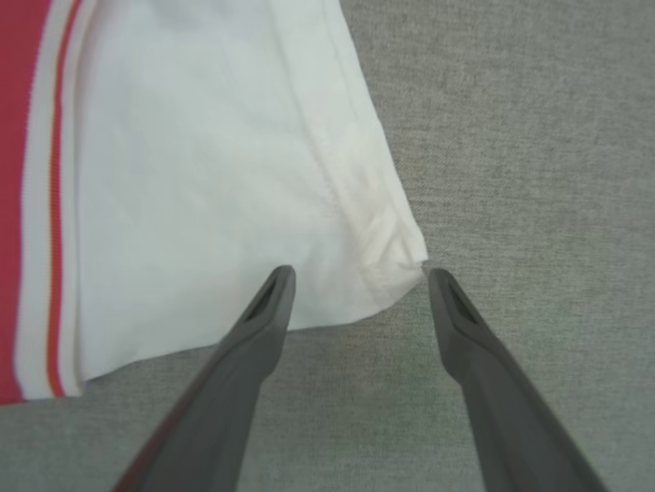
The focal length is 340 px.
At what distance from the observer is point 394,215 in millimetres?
111

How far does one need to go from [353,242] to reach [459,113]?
0.056 m

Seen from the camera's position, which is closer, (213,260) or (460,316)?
(460,316)

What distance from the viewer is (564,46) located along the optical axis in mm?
109

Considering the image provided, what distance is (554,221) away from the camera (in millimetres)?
114

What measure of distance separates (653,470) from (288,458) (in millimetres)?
155

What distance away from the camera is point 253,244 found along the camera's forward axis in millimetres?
114

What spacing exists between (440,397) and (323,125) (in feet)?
0.345

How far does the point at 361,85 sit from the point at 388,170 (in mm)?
29

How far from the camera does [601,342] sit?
12.0cm

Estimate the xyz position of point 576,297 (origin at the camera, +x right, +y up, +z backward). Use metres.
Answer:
(0.092, -0.019, -0.118)

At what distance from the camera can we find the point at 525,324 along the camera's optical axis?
11.8 centimetres

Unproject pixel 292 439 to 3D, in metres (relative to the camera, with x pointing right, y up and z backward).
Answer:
(-0.013, -0.071, -0.123)

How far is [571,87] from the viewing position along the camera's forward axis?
11.0 cm

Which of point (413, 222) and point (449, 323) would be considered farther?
point (413, 222)

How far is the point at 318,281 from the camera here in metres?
0.115

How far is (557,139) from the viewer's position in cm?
11.1

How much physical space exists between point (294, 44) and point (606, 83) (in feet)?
0.362

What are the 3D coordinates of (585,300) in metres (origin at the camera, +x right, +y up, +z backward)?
(0.096, -0.020, -0.118)

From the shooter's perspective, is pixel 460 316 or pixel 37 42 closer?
pixel 460 316
